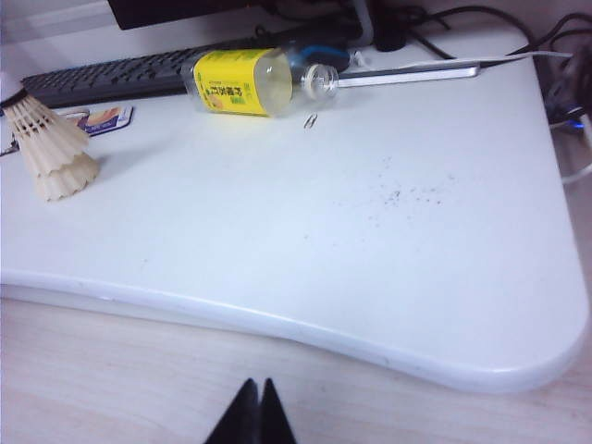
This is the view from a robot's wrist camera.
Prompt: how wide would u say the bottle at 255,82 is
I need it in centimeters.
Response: 6.3

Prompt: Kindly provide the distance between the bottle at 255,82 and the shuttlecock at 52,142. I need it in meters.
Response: 0.189

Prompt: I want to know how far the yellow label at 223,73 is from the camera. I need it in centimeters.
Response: 42.0

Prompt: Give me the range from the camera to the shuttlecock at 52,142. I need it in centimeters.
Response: 37.1

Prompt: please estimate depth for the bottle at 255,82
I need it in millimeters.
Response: 403

